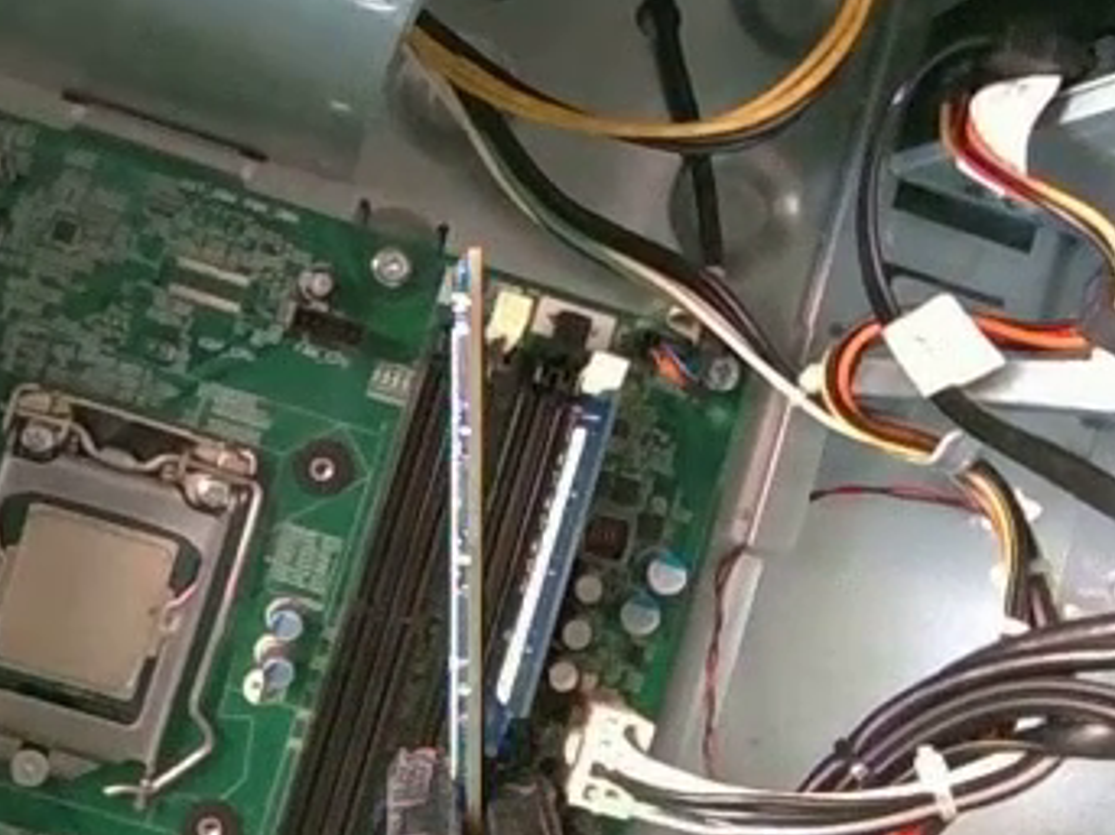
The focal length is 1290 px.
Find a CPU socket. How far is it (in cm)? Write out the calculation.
Position in the image: (102, 586)
Edge pixels: (56, 768), (153, 425)
Size in the image = √((153 − 56)² + (768 − 425)²) = 356 px
Real size ≈ 7.0 cm
Distance from the camera = focal length × real size / size in the image = 1290 × 7.0 / 356 = 25.4 cm
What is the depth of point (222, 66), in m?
0.197
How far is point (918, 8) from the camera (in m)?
0.286
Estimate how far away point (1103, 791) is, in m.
0.296
